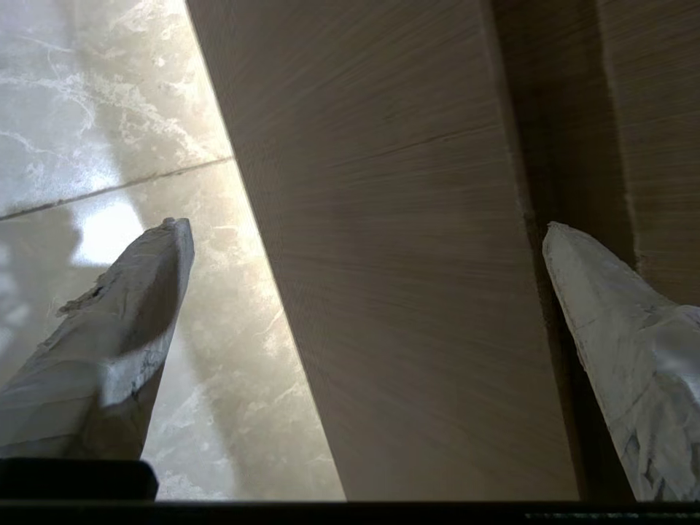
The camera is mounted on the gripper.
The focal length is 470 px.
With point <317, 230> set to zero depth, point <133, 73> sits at 0.25 m.
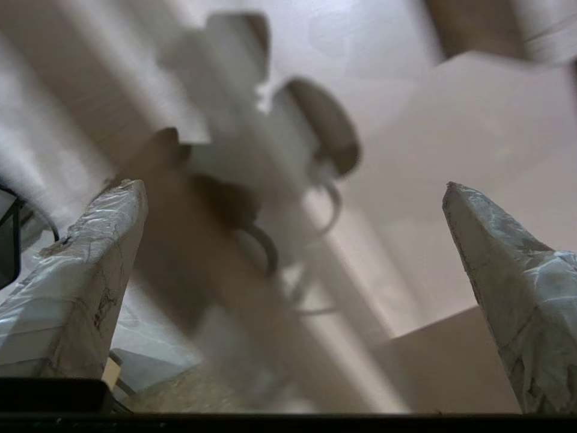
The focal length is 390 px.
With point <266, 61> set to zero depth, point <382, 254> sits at 0.08 m.
